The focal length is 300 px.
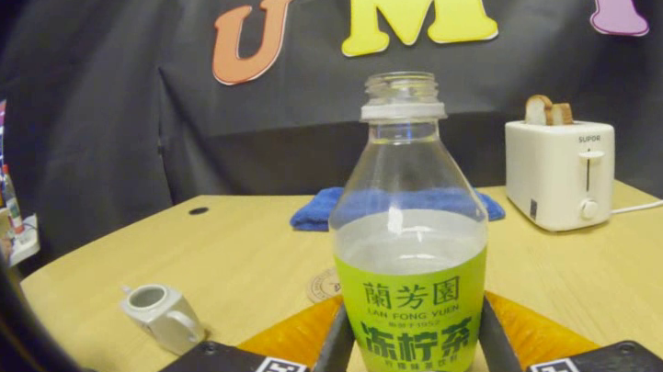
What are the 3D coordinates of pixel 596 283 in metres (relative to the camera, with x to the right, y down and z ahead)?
(0.255, 0.125, 0.194)

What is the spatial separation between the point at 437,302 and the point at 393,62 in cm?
61.8

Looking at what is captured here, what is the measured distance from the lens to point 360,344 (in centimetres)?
11.8

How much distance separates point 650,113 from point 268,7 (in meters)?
1.071

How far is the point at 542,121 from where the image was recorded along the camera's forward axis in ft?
1.186

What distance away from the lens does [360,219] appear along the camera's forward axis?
0.102 metres

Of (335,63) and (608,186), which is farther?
(335,63)

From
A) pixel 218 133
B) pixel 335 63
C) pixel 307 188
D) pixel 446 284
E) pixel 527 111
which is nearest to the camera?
pixel 446 284

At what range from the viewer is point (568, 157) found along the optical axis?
0.279m

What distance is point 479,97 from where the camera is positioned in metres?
0.515

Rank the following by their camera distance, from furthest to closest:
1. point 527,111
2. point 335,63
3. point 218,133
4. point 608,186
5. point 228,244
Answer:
point 218,133
point 335,63
point 228,244
point 527,111
point 608,186

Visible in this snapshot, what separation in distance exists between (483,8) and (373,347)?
2.218ft

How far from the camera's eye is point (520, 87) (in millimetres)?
465

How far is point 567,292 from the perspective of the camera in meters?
0.204

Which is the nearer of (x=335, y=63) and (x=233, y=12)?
(x=335, y=63)

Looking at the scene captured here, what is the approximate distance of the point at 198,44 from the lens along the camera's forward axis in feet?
3.039

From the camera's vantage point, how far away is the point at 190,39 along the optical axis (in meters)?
0.948

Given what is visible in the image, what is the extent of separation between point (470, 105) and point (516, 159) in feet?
0.582

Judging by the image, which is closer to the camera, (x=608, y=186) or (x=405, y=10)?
(x=608, y=186)

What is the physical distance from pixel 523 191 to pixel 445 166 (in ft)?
1.302

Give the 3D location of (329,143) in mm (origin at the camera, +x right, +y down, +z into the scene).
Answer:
(-6, -114, 710)

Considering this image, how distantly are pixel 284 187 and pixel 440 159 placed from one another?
744 mm

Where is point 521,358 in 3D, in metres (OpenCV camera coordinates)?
(0.055, 0.068, 0.067)
